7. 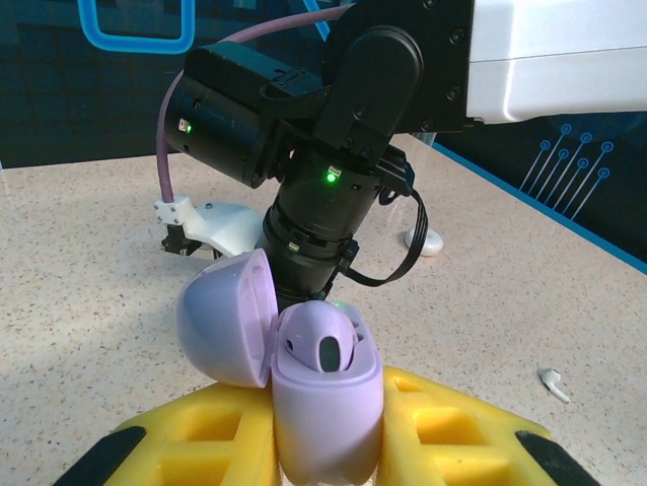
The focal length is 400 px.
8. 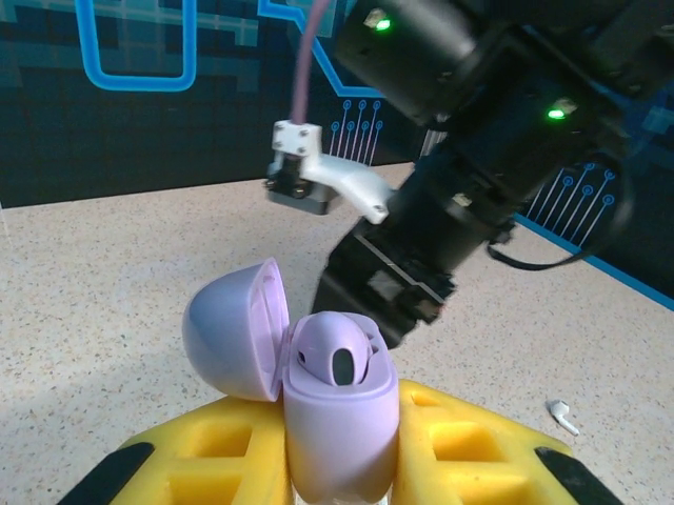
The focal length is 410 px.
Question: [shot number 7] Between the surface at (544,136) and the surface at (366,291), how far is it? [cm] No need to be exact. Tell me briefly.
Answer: 53 centimetres or so.

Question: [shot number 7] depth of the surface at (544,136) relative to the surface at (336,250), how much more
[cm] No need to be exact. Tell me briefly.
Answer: Around 47 centimetres deeper.

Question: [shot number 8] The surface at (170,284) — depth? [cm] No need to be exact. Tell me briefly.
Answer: The surface at (170,284) sits about 44 centimetres away.

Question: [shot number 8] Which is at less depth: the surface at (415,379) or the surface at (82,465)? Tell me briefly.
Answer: The surface at (82,465) sits closer.

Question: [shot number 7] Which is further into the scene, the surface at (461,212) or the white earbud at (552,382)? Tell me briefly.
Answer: It's the surface at (461,212).

